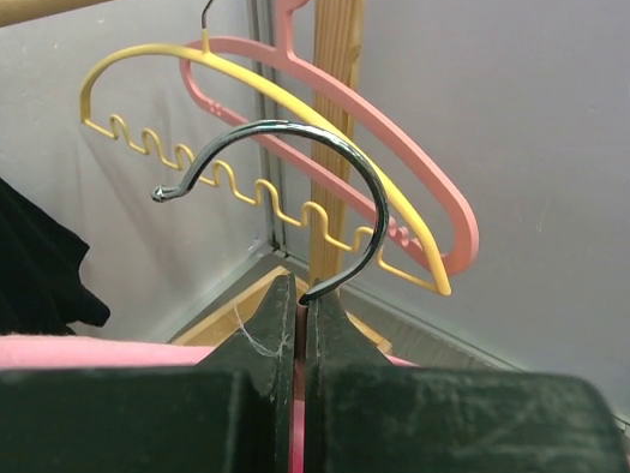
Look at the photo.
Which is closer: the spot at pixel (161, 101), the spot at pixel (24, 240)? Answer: The spot at pixel (24, 240)
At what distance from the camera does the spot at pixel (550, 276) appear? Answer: 642 mm
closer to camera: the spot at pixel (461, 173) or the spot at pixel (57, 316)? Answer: The spot at pixel (57, 316)
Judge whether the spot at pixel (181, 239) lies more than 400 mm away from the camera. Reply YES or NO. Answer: YES
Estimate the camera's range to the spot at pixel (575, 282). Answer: 625 mm
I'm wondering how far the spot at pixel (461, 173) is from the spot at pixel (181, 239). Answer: 426 mm
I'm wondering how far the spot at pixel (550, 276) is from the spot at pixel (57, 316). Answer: 597 mm
